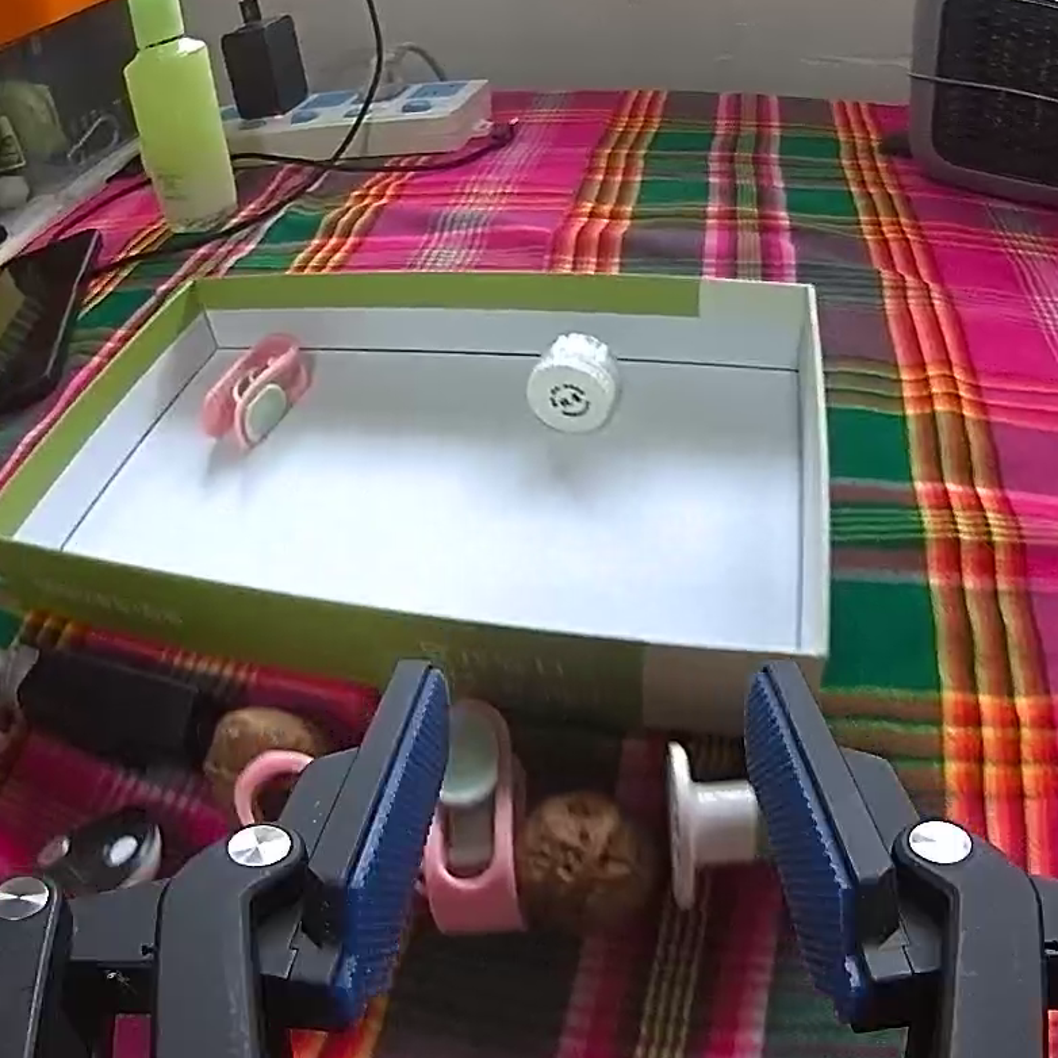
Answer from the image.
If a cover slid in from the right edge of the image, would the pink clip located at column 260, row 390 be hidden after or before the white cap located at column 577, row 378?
After
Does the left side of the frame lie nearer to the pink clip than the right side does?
Yes
